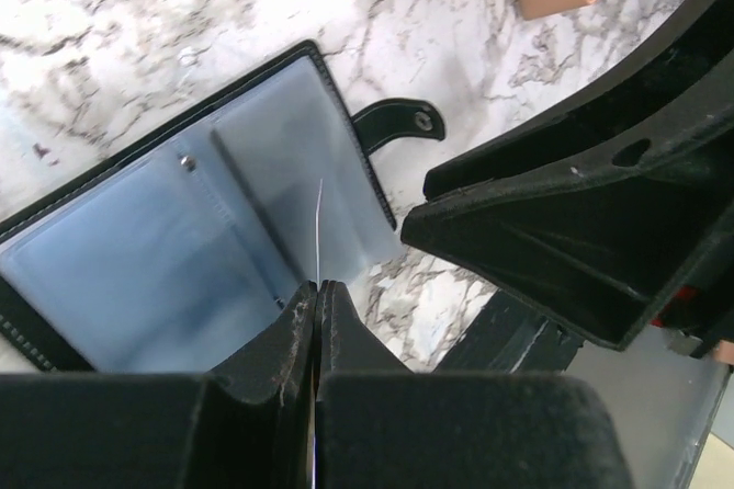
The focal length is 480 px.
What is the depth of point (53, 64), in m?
0.150
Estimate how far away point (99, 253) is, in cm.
15.4
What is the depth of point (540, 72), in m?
0.335
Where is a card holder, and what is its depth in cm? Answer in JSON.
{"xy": [139, 272], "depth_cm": 16.3}
